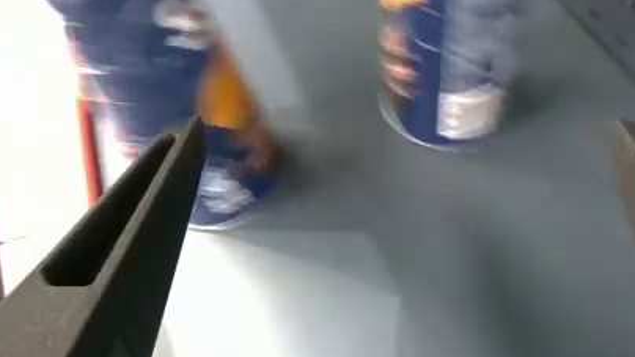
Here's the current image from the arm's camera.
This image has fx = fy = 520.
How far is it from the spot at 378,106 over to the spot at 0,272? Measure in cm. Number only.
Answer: 33.8
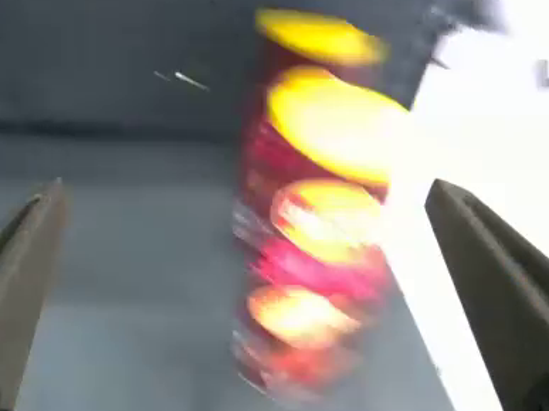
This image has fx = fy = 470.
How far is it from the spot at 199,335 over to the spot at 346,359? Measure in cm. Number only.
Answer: 11.6
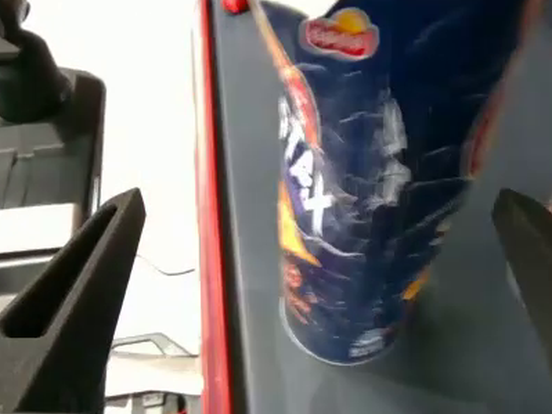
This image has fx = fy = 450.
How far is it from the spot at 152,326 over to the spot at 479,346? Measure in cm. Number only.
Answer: 109.9
